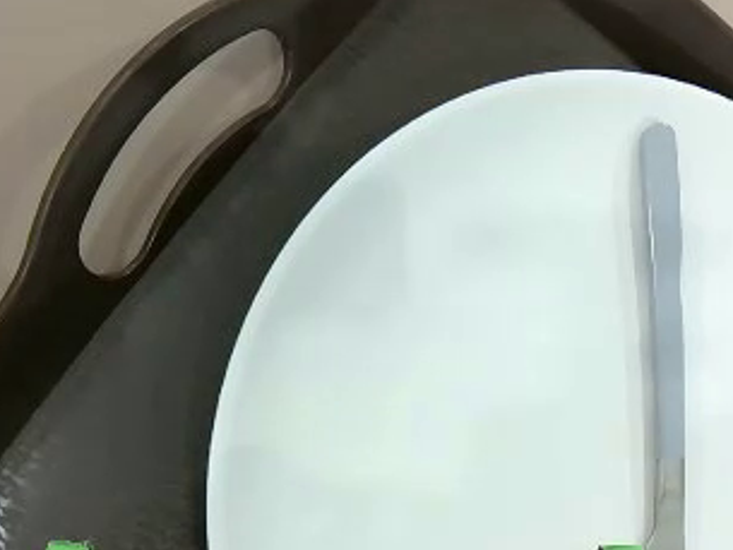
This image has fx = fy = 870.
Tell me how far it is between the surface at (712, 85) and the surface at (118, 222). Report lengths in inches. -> About 7.8 in, straight-line.
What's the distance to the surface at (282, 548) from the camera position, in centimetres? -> 21.3 cm, roughly.
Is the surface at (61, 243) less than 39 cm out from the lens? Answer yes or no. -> Yes
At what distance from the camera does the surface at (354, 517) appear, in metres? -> The camera is 0.221 m from the surface at (354, 517).
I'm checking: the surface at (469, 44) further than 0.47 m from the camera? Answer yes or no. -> No
